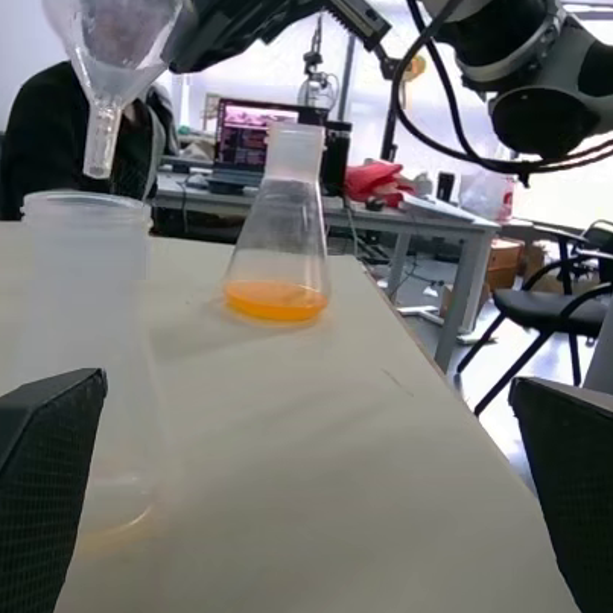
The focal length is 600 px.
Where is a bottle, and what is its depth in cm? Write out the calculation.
Pixel: (277, 280)
Opposite edges: (276, 123), (276, 320)
Size in pixels = 320 - 123 = 197 px
True size: about 16.1 cm
Depth = focal length * true size / size in pixels = 600 * 16.1 / 197 = 49.0 cm
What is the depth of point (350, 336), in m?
0.523
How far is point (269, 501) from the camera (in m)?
0.284
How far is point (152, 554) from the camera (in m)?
0.242
